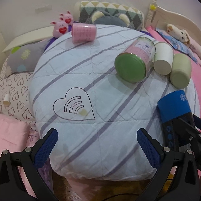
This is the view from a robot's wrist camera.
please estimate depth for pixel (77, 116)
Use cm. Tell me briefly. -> It's roughly 14.4 centimeters from the lens.
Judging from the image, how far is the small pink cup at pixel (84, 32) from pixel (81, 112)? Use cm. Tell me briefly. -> It comes to 21.1 centimeters.
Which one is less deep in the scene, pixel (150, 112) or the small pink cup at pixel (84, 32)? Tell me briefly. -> Pixel (150, 112) is closer.
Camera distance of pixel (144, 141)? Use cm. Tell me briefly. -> Estimated at 8.8 centimeters.
